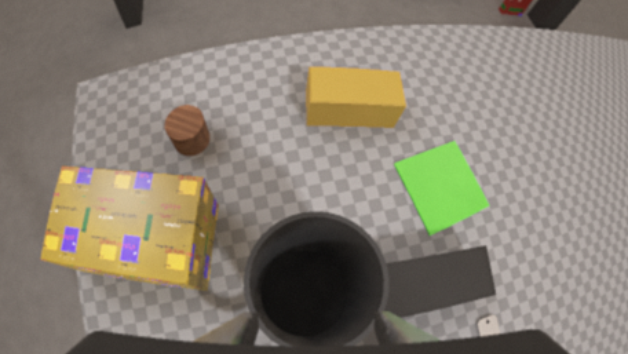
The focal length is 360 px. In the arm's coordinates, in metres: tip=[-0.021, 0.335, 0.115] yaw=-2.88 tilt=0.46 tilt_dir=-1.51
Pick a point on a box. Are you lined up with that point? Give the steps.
Box: at (132, 226)
Spot straight below the gripper: (297, 316)
Gap right in the picture ~ -0.118 m
Gap up in the picture ~ 0.055 m
Picture right, in the arm's axes = (cos(yaw), sin(yaw)) = (cos(-2.88), sin(-2.88)) = (-0.966, -0.259)
Picture up, in the arm's axes = (-sin(yaw), cos(yaw)) = (0.259, -0.966)
Move = gap right * picture right + gap up * picture up = -0.118 * (-0.966, -0.259) + 0.055 * (0.259, -0.966) = (0.128, -0.023) m
New position = tip + move = (-0.021, 0.335) + (0.128, -0.023) = (0.107, 0.312) m
Distance to move = sqrt(0.128**2 + (-0.023)**2) = 0.130 m
Lined up (within 0.02 m)? 0.130 >= 0.02, so no
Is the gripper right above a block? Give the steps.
Block: at (438, 281)
Spot straight below the gripper: (297, 316)
Gap right in the picture ~ 0.110 m
Gap up in the picture ~ 0.024 m
Picture right, in the arm's axes = (cos(yaw), sin(yaw)) = (cos(-2.88), sin(-2.88)) = (-0.966, -0.259)
Picture up, in the arm's axes = (-sin(yaw), cos(yaw)) = (0.259, -0.966)
Move = gap right * picture right + gap up * picture up = 0.110 * (-0.966, -0.259) + 0.024 * (0.259, -0.966) = (-0.100, -0.052) m
New position = tip + move = (-0.021, 0.335) + (-0.100, -0.052) = (-0.121, 0.283) m
Distance to move = sqrt((-0.100)**2 + (-0.052)**2) = 0.113 m
Lined up (within 0.02 m)? 0.113 >= 0.02, so no
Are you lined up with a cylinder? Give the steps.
Cylinder: at (187, 130)
Spot straight below the gripper: (297, 316)
Gap right in the picture ~ -0.096 m
Gap up in the picture ~ 0.150 m
Picture right, in the arm's axes = (cos(yaw), sin(yaw)) = (cos(-2.88), sin(-2.88)) = (-0.966, -0.259)
Picture up, in the arm's axes = (-sin(yaw), cos(yaw)) = (0.259, -0.966)
Move = gap right * picture right + gap up * picture up = -0.096 * (-0.966, -0.259) + 0.150 * (0.259, -0.966) = (0.132, -0.120) m
New position = tip + move = (-0.021, 0.335) + (0.132, -0.120) = (0.111, 0.215) m
Distance to move = sqrt(0.132**2 + (-0.120)**2) = 0.178 m
Lined up (within 0.02 m)? 0.178 >= 0.02, so no
